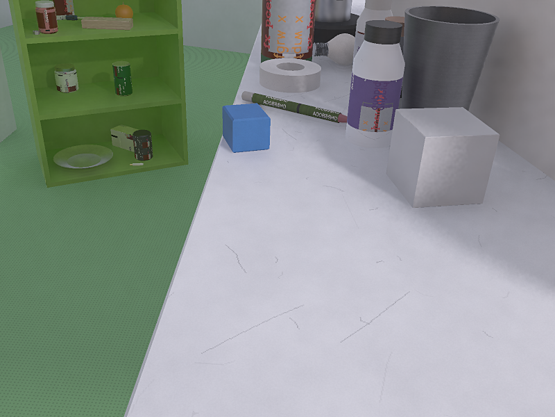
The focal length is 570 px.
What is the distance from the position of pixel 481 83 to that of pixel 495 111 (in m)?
0.036

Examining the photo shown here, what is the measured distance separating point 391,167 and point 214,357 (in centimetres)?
23.0

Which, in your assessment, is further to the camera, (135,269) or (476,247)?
(135,269)

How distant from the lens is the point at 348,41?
0.696 metres

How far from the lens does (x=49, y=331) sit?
1.462 meters

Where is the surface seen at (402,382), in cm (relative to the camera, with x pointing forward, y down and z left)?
(26.2, 8.0, -5.8)

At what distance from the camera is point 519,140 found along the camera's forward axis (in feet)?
1.617

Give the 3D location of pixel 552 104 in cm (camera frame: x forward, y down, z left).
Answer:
(45.0, -8.2, -21.9)

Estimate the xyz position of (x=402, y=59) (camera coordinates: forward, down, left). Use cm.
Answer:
(47.0, -12.3, -10.3)

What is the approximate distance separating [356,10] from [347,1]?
0.957 ft

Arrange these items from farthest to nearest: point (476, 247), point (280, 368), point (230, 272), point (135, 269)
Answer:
point (135, 269) → point (476, 247) → point (230, 272) → point (280, 368)

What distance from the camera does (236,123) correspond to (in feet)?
1.514

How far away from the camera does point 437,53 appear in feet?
1.530

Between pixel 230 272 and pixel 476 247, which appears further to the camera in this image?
pixel 476 247

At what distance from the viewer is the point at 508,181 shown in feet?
1.477

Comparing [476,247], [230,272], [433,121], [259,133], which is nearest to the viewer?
[230,272]

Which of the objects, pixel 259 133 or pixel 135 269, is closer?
pixel 259 133

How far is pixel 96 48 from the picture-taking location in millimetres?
2276

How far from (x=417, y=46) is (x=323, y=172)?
5.34 inches

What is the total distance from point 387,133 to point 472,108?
12.4 cm

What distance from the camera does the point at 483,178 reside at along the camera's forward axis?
0.404 m

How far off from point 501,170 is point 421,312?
21.2 cm

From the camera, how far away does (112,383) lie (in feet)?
4.332
